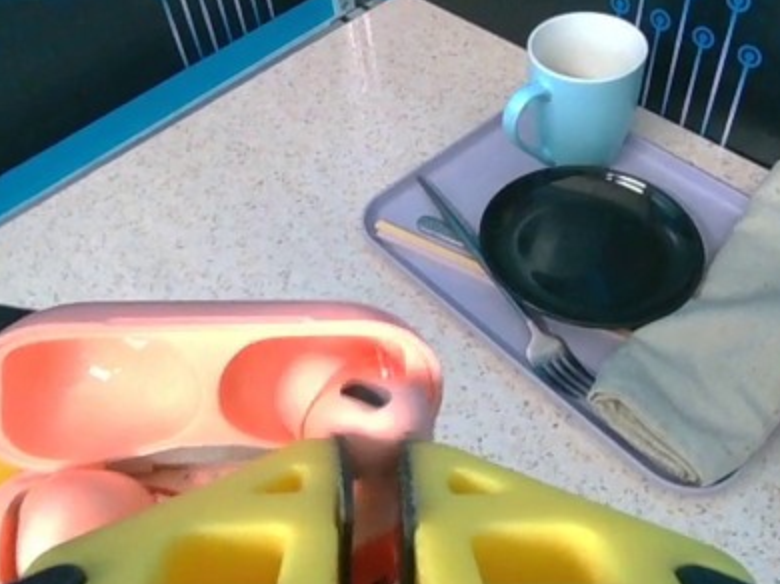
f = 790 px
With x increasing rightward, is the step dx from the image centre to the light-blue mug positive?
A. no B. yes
B

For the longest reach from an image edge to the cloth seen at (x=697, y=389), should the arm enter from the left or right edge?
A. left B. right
A

